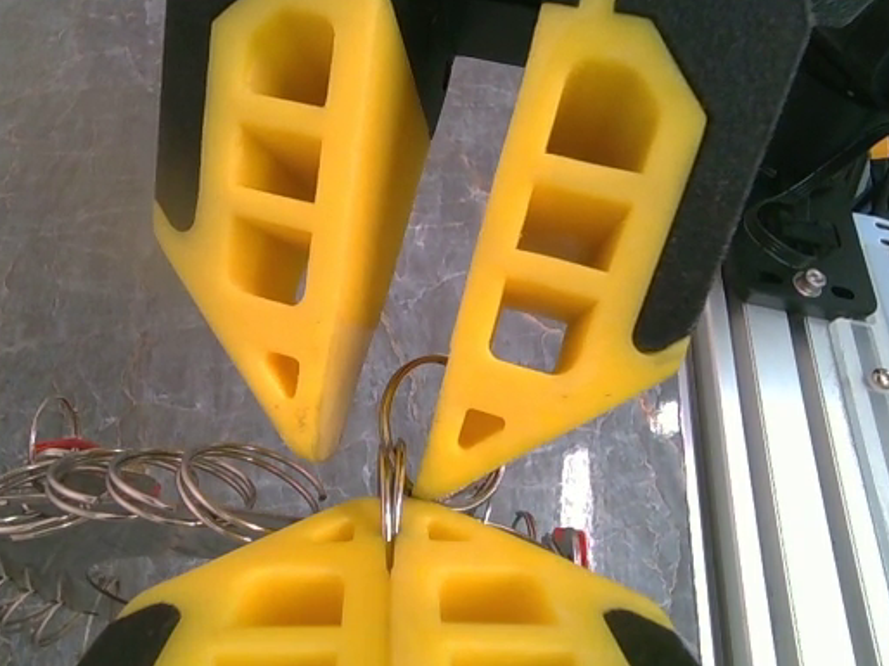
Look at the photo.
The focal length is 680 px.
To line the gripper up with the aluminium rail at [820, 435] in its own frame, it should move 18 cm to the right and 11 cm down.
